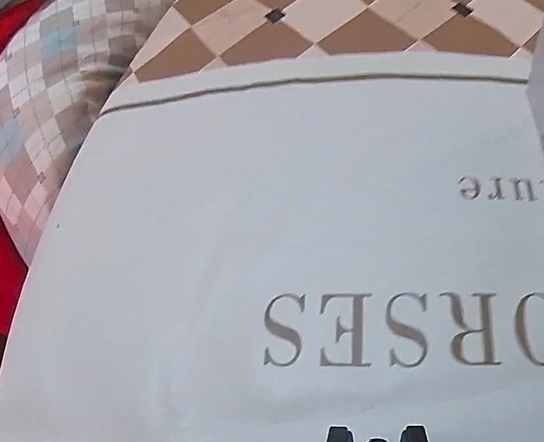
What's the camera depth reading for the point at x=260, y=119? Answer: approx. 230 mm
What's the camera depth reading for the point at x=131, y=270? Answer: approx. 200 mm
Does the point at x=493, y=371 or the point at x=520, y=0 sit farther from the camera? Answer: the point at x=520, y=0
